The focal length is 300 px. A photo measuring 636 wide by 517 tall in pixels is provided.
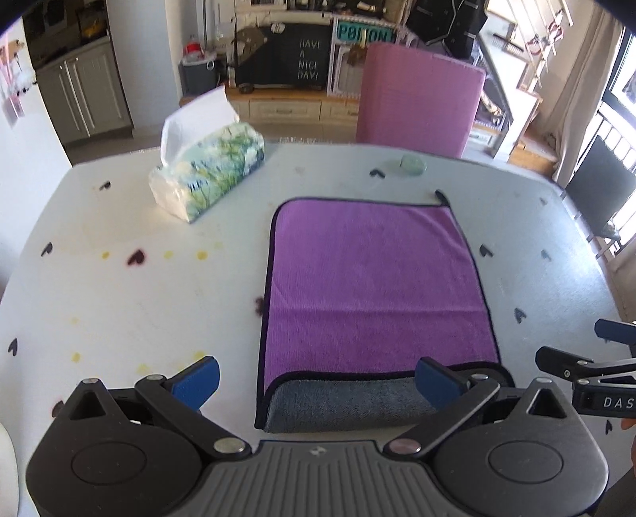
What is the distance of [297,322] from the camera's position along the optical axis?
1.079 ft

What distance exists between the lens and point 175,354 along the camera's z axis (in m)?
0.30

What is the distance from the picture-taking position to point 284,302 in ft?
1.11

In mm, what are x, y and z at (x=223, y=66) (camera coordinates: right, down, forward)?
(-654, -1569, 1573)

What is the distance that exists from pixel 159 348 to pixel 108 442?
28.2 cm

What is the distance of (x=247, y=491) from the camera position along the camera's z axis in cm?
4.6

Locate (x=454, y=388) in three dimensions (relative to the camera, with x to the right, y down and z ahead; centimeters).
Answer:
(5.3, 3.8, 10.1)

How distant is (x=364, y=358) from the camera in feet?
1.03

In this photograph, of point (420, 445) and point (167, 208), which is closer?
point (420, 445)

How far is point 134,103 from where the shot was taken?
153.3 centimetres

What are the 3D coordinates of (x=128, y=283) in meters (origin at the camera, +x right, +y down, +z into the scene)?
(-0.250, -0.009, 0.338)

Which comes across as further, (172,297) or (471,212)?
(471,212)

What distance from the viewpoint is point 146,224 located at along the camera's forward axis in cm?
39.0

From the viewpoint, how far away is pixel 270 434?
268mm

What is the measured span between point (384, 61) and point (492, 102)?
969 mm

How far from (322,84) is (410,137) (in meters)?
0.68

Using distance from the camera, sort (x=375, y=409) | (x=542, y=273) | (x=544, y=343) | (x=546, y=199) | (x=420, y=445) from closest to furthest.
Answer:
1. (x=420, y=445)
2. (x=375, y=409)
3. (x=544, y=343)
4. (x=542, y=273)
5. (x=546, y=199)

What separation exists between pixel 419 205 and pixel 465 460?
450 millimetres

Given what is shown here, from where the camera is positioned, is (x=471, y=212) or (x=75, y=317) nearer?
(x=75, y=317)

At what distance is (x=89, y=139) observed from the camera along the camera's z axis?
1698 mm

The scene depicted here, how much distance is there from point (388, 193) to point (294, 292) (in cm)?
24.3

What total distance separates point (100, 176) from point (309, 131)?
1.64 m

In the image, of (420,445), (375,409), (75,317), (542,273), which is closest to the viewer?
(420,445)
